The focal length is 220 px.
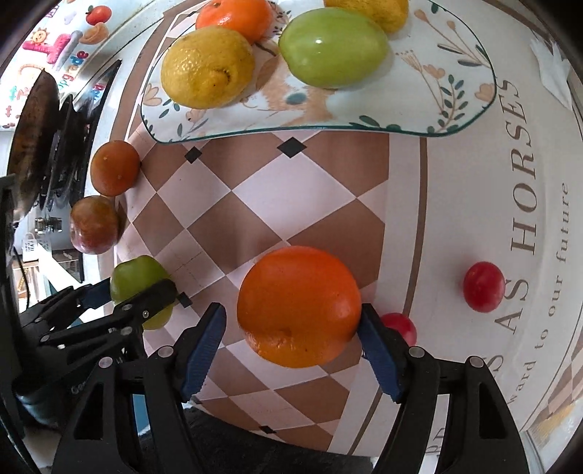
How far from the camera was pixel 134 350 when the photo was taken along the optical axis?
0.083 meters

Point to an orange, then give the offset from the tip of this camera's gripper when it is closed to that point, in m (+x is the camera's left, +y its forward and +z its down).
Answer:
[299, 302], offset (-0.003, -0.034, -0.013)

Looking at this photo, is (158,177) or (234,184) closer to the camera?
(234,184)

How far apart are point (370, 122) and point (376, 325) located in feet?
0.325

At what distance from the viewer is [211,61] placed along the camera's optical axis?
0.087m

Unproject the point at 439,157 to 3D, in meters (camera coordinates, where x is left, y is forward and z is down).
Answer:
(-0.093, 0.109, -0.056)

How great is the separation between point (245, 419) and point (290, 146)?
24.2cm

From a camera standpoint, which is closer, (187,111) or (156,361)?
(156,361)

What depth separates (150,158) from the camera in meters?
0.178

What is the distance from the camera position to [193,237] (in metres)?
0.166

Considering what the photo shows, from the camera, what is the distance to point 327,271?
0.334ft

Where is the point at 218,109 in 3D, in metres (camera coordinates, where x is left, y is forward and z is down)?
(0.054, 0.141, -0.104)

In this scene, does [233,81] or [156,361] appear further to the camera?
[233,81]

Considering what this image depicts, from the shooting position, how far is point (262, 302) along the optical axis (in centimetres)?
9.8

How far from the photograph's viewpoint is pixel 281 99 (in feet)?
0.414

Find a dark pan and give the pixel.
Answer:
(33, 131)

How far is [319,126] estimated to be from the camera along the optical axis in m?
0.102

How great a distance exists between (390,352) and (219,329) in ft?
0.253

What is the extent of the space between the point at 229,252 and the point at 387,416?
18.2 centimetres
